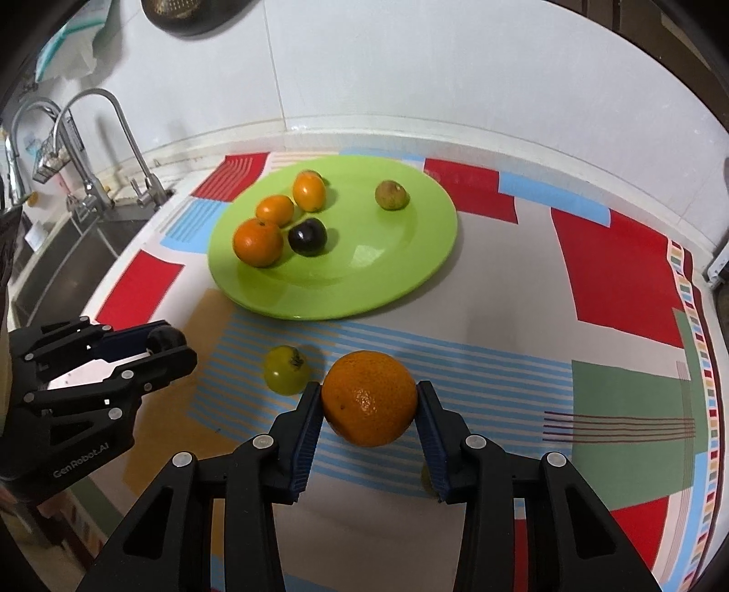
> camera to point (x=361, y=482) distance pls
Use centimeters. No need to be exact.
13
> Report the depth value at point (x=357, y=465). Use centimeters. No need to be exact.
14
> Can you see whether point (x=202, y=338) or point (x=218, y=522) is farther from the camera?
point (x=202, y=338)
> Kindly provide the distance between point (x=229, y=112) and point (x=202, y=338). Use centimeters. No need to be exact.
33
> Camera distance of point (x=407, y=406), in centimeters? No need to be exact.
10
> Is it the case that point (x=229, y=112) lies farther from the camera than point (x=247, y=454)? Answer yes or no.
yes
